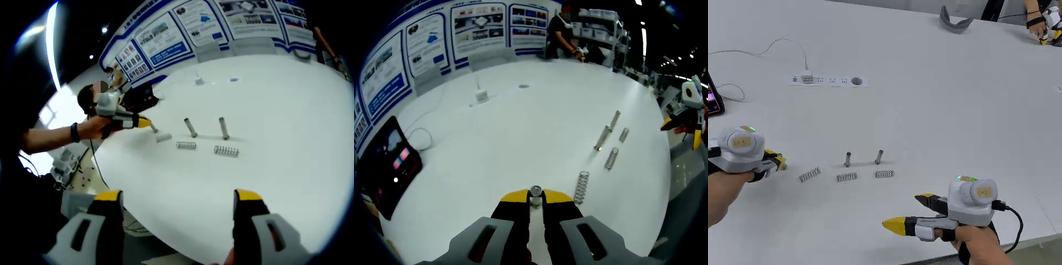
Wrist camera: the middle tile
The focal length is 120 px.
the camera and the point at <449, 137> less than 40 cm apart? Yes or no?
yes

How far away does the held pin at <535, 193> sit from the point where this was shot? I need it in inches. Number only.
4.0

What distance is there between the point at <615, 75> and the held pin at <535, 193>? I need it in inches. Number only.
52.6

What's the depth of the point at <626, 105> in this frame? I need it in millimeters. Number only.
369

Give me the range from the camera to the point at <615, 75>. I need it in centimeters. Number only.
87.1

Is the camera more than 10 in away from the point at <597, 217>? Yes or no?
no

